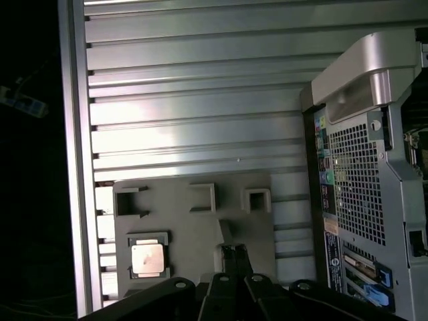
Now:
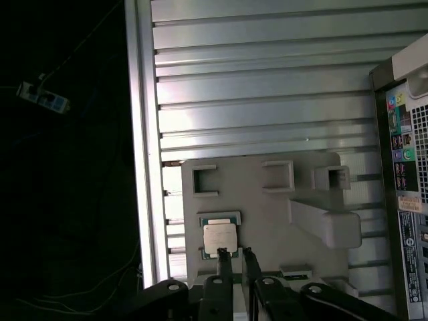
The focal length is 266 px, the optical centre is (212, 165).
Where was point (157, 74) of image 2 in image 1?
[91, 95]
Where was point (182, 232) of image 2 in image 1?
[114, 251]
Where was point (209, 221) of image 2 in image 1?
[137, 242]
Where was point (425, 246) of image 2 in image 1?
[346, 267]
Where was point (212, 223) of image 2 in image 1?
[140, 244]
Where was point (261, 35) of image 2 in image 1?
[193, 55]
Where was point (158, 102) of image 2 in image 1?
[92, 123]
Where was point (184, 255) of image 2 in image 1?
[116, 274]
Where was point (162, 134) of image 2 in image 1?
[96, 154]
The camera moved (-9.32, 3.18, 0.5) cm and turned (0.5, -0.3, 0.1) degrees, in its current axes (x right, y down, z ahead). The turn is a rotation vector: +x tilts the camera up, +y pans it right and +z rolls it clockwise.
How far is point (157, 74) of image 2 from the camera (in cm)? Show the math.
Same point in image 1: (91, 95)
Lens distortion: small
Corrected for the turn = (91, 95) rotated by (-0.5, 0.3, -0.1) degrees = (93, 98)
Parallax in x = 93 - 157 = -64 px
Pixels from centre = 93 - 212 = -119 px
Depth = (focal length × move right - pixels from centre × move ahead) / parallax = (266 × (-9.32) - (-119) × 0.5) / (-64) = (-2479.12 - (-59.5)) / (-64) = -2419.62 / (-64) = 37.8 cm
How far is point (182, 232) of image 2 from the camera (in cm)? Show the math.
Same point in image 1: (114, 251)
Lens distortion: small
Corrected for the turn = (114, 251) rotated by (-0.5, 0.3, -0.1) degrees = (115, 254)
Parallax in x = 115 - 182 = -67 px
Pixels from centre = 115 - 212 = -97 px
Depth = (focal length × move right - pixels from centre × move ahead) / parallax = (266 × (-9.32) - (-97) × 0.5) / (-67) = (-2479.12 - (-48.5)) / (-67) = -2430.62 / (-67) = 36.3 cm
